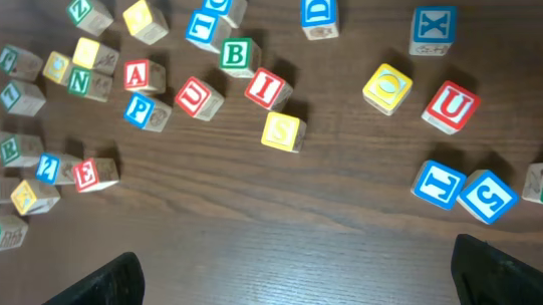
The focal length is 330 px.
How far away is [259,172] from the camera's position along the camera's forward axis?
0.326 m

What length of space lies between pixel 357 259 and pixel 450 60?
0.194 meters

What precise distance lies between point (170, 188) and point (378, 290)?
0.233 meters

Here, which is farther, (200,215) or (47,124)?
(47,124)

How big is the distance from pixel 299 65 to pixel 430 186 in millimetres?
163

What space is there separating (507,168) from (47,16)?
0.548m

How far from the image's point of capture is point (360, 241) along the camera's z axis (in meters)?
0.291

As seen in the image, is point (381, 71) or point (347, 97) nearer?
point (381, 71)

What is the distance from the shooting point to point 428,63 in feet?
0.923

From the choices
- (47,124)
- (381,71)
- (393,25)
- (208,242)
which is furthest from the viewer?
(47,124)

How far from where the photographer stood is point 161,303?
0.353m

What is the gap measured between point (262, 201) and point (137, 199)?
149mm

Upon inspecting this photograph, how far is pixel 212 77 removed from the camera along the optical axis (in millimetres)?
349

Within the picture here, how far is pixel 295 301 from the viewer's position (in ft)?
1.007

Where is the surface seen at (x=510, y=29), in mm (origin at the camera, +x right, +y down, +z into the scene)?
(201, -104, 262)

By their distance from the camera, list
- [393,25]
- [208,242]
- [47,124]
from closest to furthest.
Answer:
1. [393,25]
2. [208,242]
3. [47,124]

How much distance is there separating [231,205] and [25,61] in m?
0.318

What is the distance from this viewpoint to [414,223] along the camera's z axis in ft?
0.911

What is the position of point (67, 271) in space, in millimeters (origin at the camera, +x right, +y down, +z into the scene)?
(-242, 142, 396)

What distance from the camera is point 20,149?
15.45 inches

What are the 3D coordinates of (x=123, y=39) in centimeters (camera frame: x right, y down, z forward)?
(-17.3, -13.3, 39.0)

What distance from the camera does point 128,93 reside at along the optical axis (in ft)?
1.257

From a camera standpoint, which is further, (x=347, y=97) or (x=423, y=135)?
(x=347, y=97)
